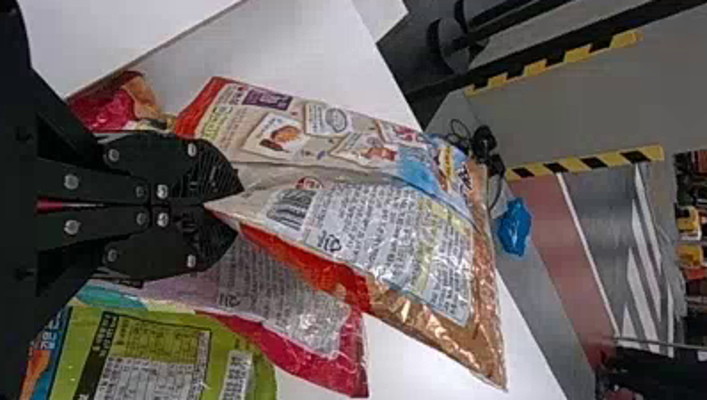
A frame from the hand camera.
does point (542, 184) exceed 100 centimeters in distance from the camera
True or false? true
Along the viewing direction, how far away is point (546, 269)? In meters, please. Approximately 2.826 meters.
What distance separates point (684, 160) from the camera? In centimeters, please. Approximately 790.5 centimeters.
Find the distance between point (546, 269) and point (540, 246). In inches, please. Approximately 7.4 inches.
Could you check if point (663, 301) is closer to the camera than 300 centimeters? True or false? false
